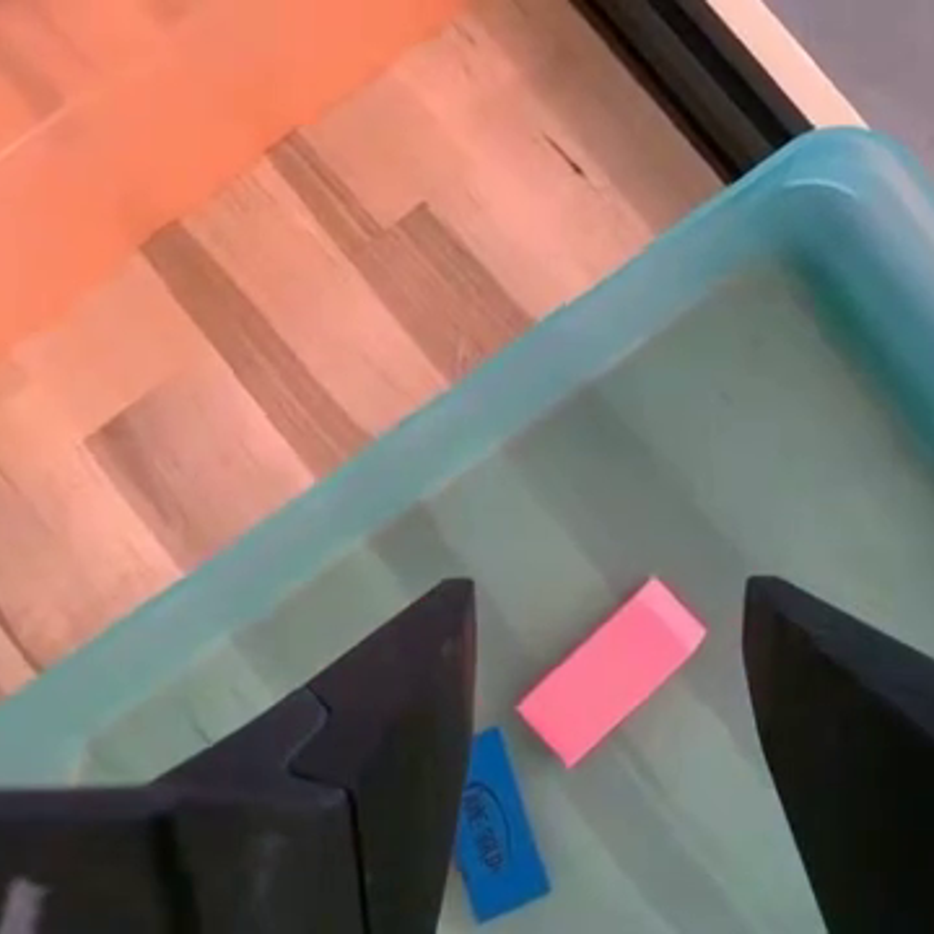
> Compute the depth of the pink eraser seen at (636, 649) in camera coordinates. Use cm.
22.1 cm
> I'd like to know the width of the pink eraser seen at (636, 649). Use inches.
0.9 in
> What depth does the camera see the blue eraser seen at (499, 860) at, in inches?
8.2 in
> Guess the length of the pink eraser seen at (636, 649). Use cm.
5.1 cm
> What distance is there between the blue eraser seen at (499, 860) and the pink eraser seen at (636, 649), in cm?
6.3 cm
